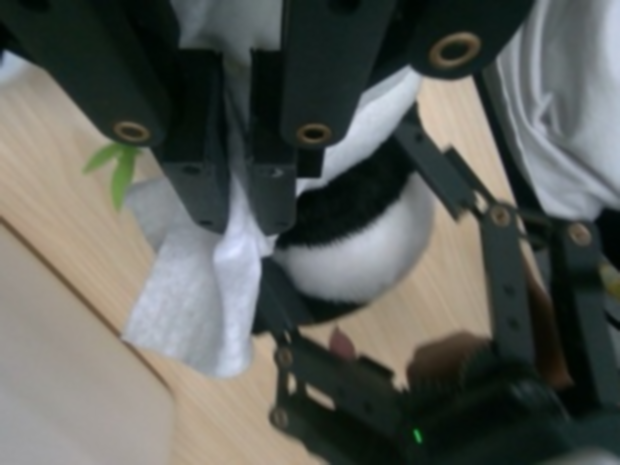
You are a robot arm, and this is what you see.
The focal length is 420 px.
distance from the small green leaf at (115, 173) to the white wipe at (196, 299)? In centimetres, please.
18.0 cm.
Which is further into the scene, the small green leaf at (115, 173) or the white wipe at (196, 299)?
The small green leaf.
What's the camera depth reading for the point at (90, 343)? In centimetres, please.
28.6 cm.
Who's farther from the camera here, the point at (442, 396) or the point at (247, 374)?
The point at (247, 374).
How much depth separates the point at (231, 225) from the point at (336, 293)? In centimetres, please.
5.9 cm.
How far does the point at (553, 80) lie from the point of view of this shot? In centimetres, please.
34.9 cm.
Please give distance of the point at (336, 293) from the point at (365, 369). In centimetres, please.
3.0 cm.
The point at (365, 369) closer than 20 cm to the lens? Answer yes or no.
Yes.
